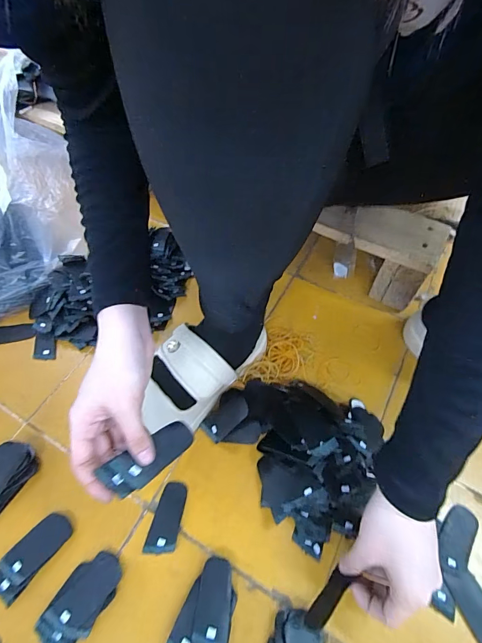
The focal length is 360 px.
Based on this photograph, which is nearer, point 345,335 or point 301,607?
point 301,607

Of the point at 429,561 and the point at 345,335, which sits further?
the point at 345,335

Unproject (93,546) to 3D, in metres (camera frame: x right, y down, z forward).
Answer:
(-0.160, 0.244, 0.381)

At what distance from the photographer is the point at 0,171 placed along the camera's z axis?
19.48 inches

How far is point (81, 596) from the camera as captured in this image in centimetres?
35.1

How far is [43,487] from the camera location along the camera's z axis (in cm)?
41.4

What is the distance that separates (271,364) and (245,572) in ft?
0.77

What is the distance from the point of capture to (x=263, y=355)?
507mm

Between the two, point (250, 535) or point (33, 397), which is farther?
point (33, 397)

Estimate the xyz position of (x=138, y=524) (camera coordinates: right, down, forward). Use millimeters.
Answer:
(-115, 227, 395)

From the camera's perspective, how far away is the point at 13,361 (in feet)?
1.65

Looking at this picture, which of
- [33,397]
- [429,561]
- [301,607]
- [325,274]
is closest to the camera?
[429,561]

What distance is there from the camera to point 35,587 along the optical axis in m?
0.36

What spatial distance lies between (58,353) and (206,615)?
1.233ft

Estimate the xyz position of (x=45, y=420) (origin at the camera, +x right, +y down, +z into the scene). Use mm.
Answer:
(-257, 130, 459)

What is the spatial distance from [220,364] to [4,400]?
31.0 centimetres

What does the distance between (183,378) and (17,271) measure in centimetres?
33.7

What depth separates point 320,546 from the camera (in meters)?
0.39

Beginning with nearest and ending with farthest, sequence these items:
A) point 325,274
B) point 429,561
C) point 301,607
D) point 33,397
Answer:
point 429,561, point 301,607, point 33,397, point 325,274

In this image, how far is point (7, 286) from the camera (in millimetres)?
521

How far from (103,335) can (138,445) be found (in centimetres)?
10.0

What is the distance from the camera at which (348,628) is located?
13.76 inches

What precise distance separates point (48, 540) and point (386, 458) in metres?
0.36
